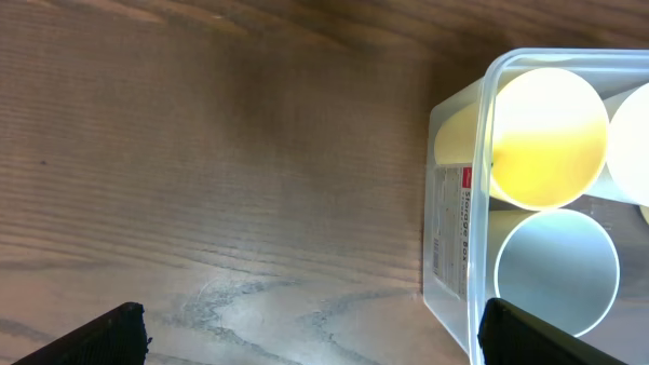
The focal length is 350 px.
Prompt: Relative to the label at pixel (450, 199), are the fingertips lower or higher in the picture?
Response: lower

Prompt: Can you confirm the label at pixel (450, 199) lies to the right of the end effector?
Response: yep

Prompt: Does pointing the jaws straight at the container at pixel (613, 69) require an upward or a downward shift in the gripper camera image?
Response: up

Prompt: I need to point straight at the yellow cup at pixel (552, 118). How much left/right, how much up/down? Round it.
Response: 15 cm right; 2 cm up

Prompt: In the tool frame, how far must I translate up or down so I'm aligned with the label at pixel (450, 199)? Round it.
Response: 3 cm down

